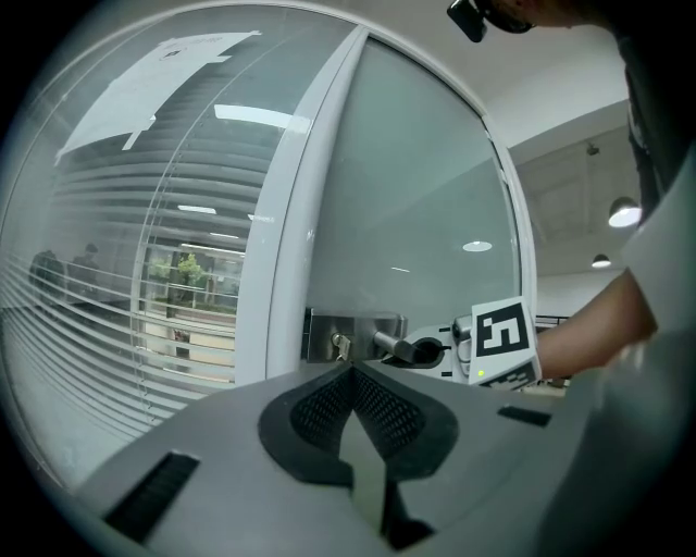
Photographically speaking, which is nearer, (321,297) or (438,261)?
(321,297)

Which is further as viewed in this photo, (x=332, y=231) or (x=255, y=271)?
(x=332, y=231)

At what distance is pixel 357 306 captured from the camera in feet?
0.81

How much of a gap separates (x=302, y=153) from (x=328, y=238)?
118 mm

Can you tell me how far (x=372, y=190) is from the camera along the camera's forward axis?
26.6 centimetres

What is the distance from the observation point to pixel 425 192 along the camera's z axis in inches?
12.70

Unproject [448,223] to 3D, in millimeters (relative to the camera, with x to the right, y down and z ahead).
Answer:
(240, -135, 350)

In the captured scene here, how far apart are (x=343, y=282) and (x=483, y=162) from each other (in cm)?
83.1

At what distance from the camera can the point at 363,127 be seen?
10.51 inches

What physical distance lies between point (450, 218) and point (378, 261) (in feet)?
0.83

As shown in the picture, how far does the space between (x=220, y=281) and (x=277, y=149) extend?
0.554 feet

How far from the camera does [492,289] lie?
0.44m

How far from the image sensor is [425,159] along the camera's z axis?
1.097ft

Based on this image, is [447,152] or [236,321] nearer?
[236,321]

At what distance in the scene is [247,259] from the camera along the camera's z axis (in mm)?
145

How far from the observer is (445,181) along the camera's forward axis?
360mm

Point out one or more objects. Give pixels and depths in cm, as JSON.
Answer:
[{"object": "handle", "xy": [393, 346], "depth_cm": 19.8}]

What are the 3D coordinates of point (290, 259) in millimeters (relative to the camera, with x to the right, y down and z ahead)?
(-61, -21, 165)
